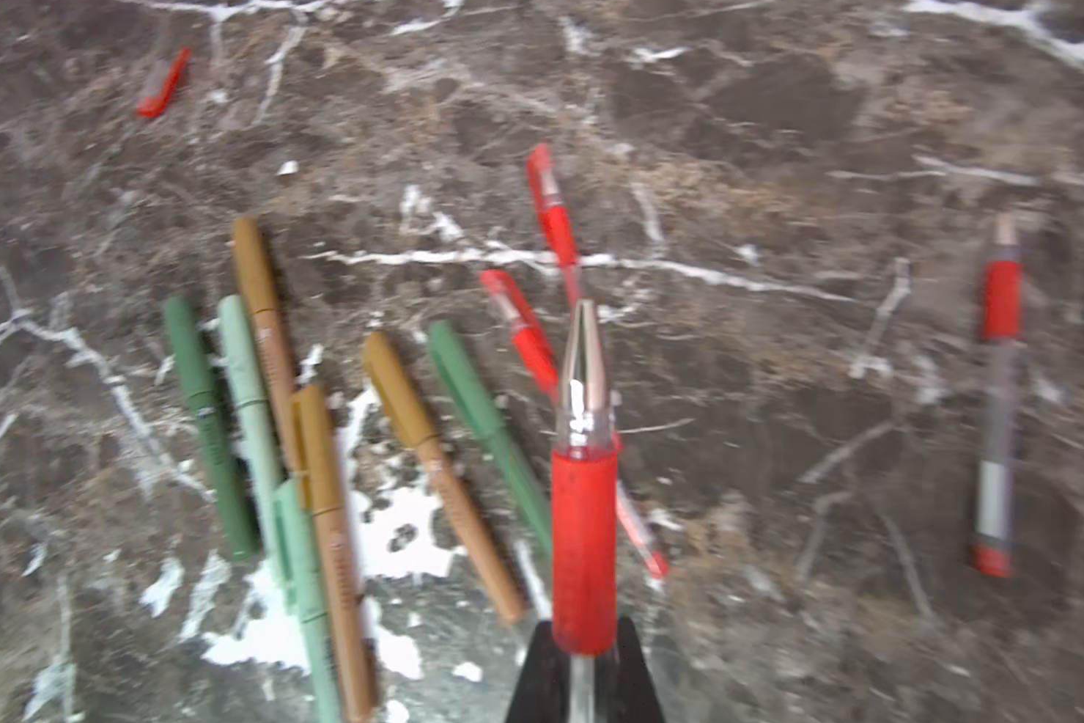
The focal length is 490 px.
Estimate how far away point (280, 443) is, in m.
0.244
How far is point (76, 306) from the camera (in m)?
0.292
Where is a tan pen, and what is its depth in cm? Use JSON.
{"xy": [403, 406], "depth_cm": 22.7}
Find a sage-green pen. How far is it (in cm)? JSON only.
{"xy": [188, 351], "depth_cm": 25.7}
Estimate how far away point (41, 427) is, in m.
0.274
